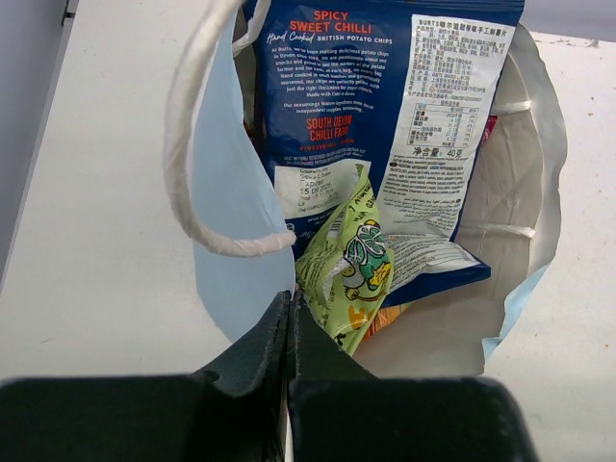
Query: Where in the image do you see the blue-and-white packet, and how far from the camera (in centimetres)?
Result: column 386, row 115, 18.4 cm
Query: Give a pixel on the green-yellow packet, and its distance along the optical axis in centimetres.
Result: column 351, row 260, 16.8 cm
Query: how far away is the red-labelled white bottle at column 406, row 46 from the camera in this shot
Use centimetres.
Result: No red-labelled white bottle in view, so I can't say.
